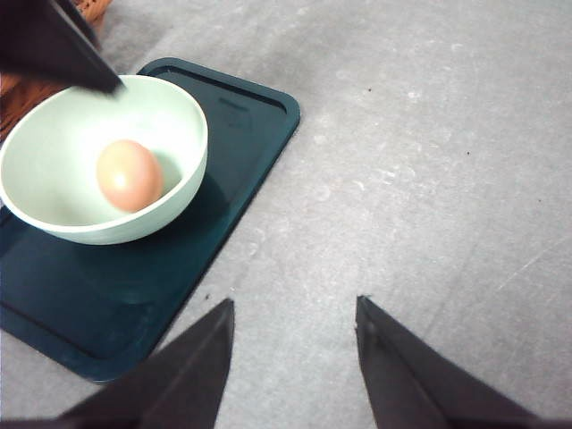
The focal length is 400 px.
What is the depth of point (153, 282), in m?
0.275
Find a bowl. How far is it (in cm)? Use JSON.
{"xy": [50, 151], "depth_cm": 28.5}
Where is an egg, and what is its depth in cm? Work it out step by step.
Position in the image: (130, 174)
Edge pixels: (100, 189), (156, 160)
Size in pixels = √((156 − 100)² + (189 − 160)²) = 63 px
Actual size ≈ 4.2 cm
Depth = focal length × actual size ÷ size in pixels = 400 × 4.2 ÷ 63 = 26.7 cm
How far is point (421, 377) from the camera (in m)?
0.079
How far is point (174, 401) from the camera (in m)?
0.076
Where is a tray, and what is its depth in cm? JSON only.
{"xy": [94, 307], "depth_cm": 26.6}
